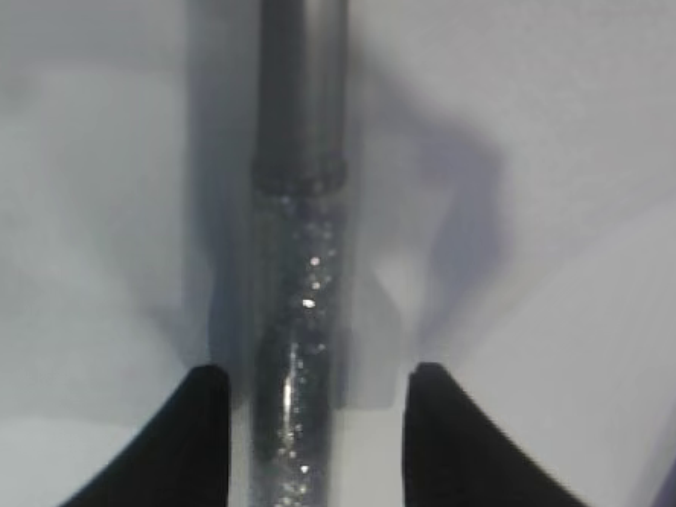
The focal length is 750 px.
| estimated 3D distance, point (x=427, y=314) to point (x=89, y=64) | 0.07 m |
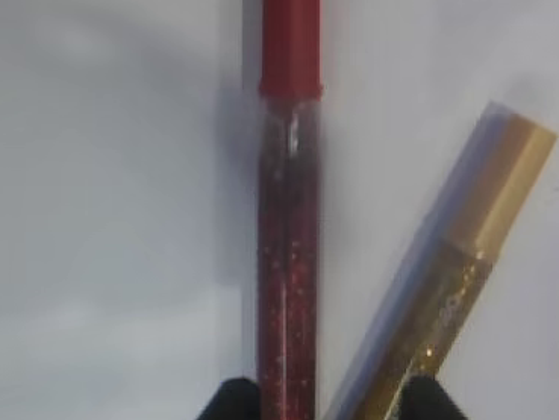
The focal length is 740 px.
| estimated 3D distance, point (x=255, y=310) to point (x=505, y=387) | 0.07 m |
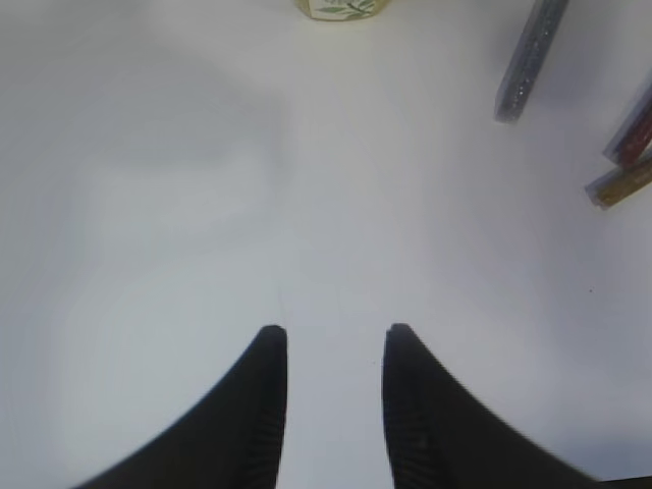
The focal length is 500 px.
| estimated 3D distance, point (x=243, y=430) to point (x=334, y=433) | 0.30 m |
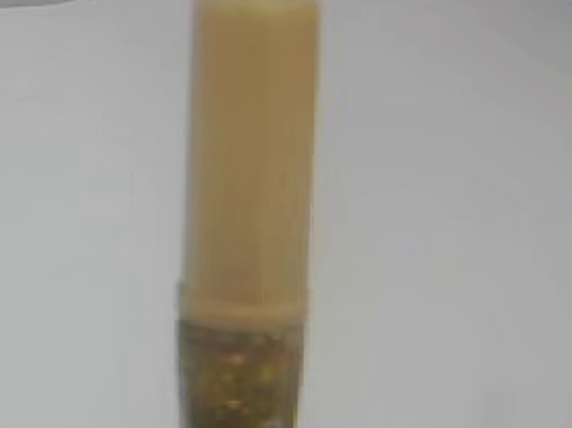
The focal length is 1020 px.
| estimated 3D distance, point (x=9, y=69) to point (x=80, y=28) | 0.09 m |
